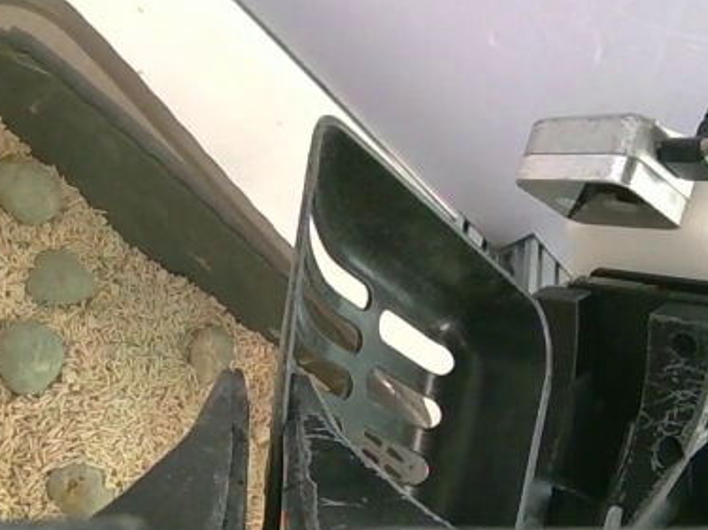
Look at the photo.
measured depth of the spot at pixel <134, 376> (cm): 36
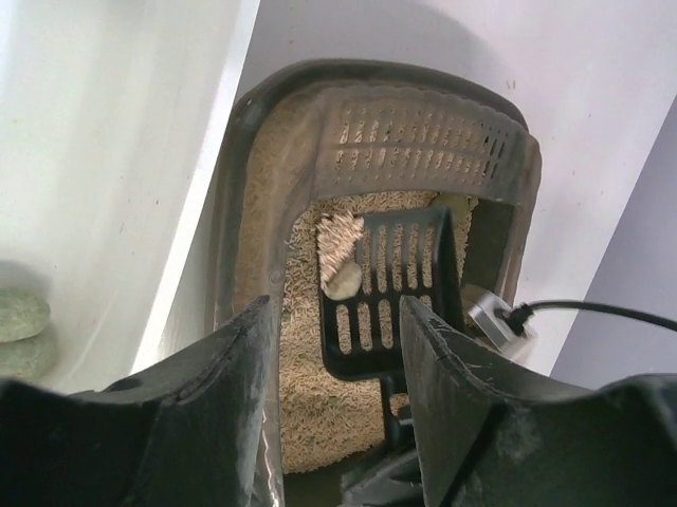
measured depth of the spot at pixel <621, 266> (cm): 69
